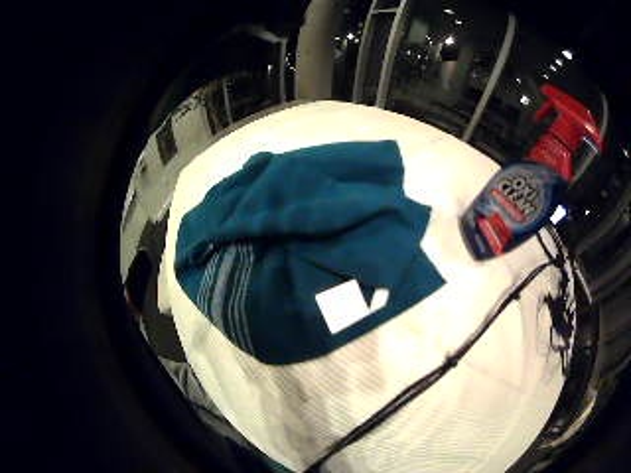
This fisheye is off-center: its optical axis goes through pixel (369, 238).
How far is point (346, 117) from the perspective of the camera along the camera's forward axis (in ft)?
1.534

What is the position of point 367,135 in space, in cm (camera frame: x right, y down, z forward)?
(-0.6, -27.7, 37.5)

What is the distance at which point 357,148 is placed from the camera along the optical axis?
228mm

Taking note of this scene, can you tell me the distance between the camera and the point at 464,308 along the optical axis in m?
0.156

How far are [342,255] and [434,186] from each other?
214 millimetres

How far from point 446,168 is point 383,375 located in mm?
394

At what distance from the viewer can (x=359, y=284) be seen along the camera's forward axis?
0.160m

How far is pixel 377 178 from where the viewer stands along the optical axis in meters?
0.233

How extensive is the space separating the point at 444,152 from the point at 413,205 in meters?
0.297

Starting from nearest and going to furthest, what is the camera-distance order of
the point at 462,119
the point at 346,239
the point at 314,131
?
the point at 346,239 < the point at 314,131 < the point at 462,119

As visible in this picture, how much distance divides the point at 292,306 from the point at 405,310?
11.1 centimetres

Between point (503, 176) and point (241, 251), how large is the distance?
33.4 cm

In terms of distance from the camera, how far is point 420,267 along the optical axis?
0.180 meters

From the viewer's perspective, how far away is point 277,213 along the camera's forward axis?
166mm

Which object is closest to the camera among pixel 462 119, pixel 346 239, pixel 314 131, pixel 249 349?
pixel 249 349

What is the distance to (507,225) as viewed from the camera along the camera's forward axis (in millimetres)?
138

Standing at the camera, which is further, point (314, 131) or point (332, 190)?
point (314, 131)

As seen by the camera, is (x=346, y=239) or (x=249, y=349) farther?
(x=346, y=239)

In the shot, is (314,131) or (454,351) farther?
(314,131)

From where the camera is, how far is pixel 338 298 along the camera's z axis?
147 mm

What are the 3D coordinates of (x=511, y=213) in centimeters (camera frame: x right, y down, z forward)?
(15.7, -2.7, 13.2)

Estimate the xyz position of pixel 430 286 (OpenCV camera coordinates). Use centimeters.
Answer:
(6.8, 5.4, 16.7)

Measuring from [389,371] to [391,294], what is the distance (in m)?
0.079
